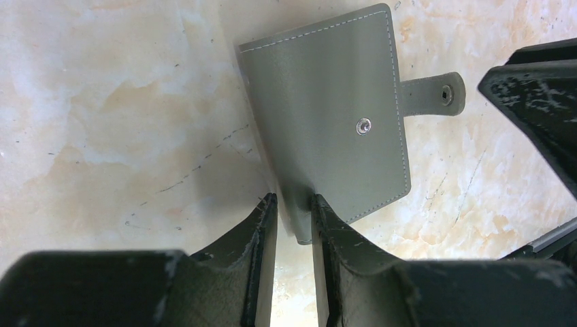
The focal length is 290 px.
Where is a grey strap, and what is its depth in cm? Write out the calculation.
Location: (431, 95)
Edges: (401, 94), (465, 93)
Size in pixels = √((465 - 401)² + (94 - 93)²) = 64 px
Actual size ≈ 3.0 cm
Depth = focal length · actual size / size in pixels = 290 · 3.0 / 64 = 13.6 cm
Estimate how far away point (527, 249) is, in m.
0.319
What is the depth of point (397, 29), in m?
0.172
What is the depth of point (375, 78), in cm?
14.1
